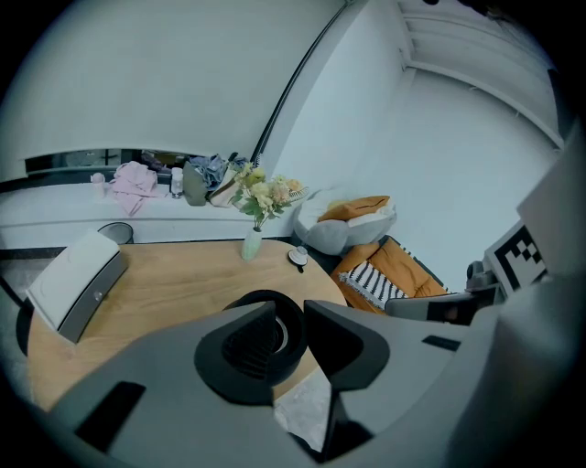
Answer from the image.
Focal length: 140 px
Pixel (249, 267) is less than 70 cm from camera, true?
Yes.
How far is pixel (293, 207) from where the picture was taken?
Pixel (293, 207) sits 116.5 cm from the camera.
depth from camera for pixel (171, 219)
The distance between the lens and pixel (171, 219) is 63.8 cm.
